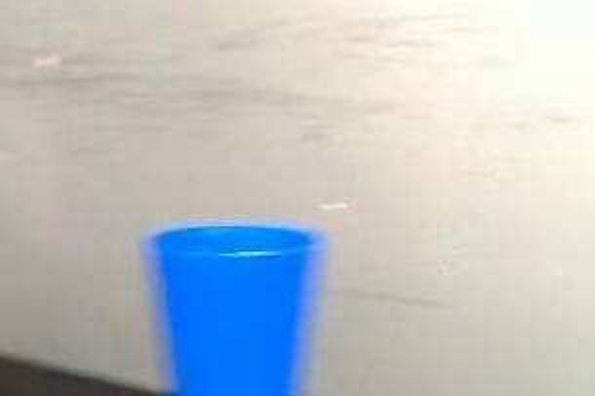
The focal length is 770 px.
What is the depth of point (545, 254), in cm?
65.4
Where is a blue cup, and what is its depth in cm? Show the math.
Position in the image: (237, 287)
Endpoints: (166, 347), (303, 347)
Size in the image = 303 - 166 = 137 px
Real size ≈ 4.9 cm
Depth = focal length · real size / size in the image = 770 · 4.9 / 137 = 27.5 cm
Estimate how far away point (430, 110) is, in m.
0.657
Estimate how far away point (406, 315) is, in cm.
73.6
